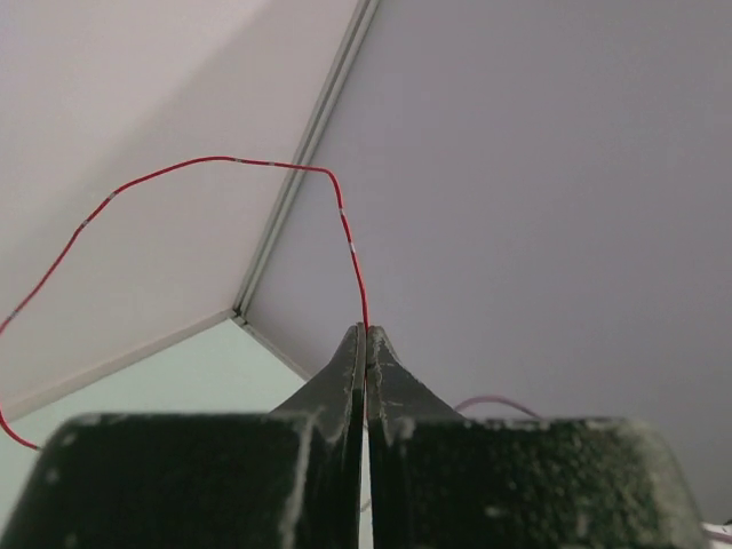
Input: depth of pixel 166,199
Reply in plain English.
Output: 0.684 m.
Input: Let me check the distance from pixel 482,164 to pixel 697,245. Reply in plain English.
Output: 0.358 m
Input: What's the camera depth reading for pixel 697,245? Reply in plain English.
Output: Estimated at 0.682 m.
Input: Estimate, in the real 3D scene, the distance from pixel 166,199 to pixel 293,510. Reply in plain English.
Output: I'd say 0.732 m.
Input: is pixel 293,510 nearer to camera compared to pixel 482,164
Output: Yep.
